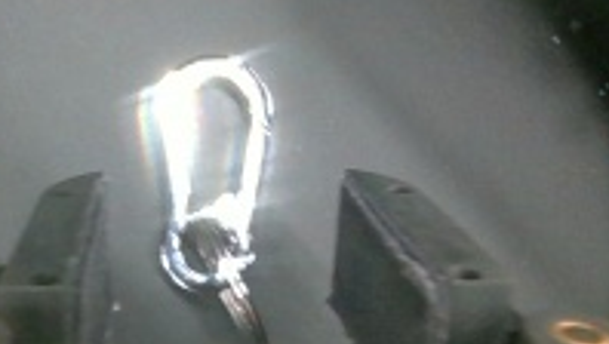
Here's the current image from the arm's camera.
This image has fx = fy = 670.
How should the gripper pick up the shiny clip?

Close the jaws gently on its sides.

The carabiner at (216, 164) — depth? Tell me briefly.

Depth: 6 inches.

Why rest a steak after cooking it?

So it keeps its juices.

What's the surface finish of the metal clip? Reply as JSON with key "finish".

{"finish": "shiny"}

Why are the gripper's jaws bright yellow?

The jaws aren't yellow; they are dark grey or black.

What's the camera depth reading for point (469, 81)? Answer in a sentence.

Its depth is about 6 inches.

